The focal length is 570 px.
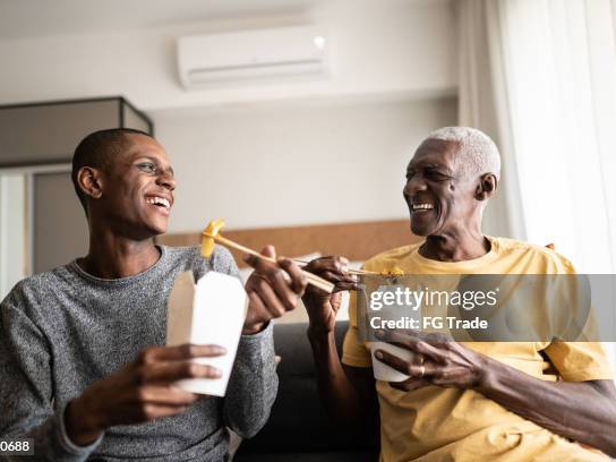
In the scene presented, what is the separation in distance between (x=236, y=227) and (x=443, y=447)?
10.4 ft

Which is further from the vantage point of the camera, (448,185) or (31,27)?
(31,27)

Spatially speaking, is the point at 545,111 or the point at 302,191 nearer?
the point at 545,111

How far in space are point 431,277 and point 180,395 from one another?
2.38ft

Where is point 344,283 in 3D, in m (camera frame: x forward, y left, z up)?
(1.23, -0.08, -0.11)

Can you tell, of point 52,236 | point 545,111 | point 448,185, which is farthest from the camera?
point 52,236

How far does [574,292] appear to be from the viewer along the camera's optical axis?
1.31 metres

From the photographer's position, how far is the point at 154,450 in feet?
3.87

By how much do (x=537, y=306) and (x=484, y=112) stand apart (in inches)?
89.8

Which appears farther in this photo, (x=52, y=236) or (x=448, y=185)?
(x=52, y=236)

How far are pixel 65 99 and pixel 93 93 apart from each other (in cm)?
21

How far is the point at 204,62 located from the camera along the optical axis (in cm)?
394

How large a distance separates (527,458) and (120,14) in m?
3.81

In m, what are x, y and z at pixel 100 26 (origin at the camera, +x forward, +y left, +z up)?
(4.10, 1.50, 1.47)

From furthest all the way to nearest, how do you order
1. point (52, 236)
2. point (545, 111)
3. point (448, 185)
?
point (52, 236), point (545, 111), point (448, 185)

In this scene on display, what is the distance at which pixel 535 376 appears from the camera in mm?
1252

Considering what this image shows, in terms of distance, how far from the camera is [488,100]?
3319 millimetres

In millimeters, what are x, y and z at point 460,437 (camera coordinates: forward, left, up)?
(1180, -311, -422)

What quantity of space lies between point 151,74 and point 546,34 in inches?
106

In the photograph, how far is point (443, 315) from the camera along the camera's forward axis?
1.33 m

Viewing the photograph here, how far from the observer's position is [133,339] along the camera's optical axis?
1.23 m

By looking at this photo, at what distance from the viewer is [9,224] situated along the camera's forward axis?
3.87 m

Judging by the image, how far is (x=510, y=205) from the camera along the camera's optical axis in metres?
3.03
